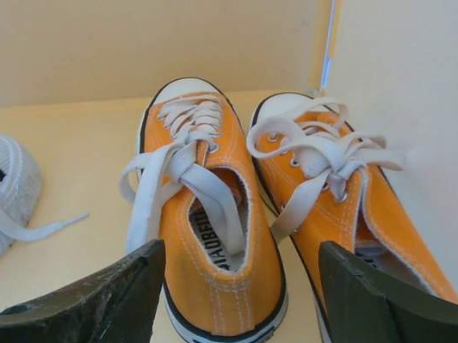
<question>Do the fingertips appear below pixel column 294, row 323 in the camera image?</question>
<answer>No.</answer>
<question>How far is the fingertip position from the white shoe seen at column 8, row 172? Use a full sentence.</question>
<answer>The gap from the gripper tips to the white shoe seen at column 8, row 172 is around 184 mm.</answer>
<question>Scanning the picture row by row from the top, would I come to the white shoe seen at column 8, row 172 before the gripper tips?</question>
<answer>Yes.</answer>
